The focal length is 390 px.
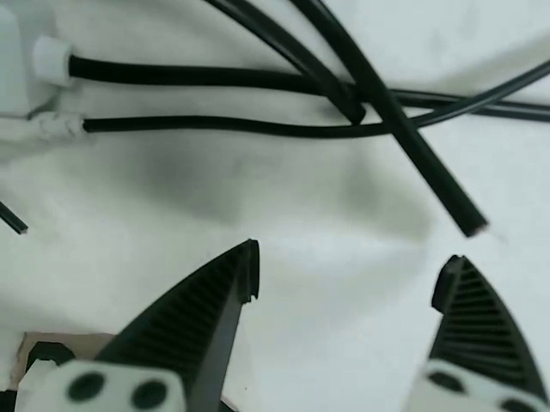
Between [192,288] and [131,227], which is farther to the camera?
[131,227]

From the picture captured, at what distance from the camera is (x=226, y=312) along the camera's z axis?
4.04 inches

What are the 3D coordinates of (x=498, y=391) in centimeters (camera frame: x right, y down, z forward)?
(4.0, 3.4, 7.2)

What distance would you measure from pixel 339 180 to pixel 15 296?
0.505ft

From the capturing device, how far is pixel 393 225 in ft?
0.412

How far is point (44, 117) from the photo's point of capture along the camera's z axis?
4.27 inches

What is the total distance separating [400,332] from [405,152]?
3.41 inches

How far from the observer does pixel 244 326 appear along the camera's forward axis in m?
0.160

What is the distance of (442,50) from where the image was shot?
98mm

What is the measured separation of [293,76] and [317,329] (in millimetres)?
100

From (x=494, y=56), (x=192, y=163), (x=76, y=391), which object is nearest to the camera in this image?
(x=76, y=391)

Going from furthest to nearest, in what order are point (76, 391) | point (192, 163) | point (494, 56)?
point (192, 163)
point (494, 56)
point (76, 391)

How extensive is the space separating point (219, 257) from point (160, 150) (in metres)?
0.039

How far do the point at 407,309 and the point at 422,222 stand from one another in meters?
0.039

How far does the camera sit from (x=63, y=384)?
0.235 feet

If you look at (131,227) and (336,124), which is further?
(131,227)

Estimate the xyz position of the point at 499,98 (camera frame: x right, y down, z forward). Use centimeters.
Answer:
(5.5, -2.7, 9.8)

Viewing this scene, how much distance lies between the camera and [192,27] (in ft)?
0.333

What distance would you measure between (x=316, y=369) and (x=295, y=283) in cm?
5.0

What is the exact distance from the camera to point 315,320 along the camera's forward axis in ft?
0.503

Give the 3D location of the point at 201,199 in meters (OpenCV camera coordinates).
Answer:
(-0.027, -0.002, 0.130)

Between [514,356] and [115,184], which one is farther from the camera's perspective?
[115,184]

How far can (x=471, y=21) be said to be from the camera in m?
0.093
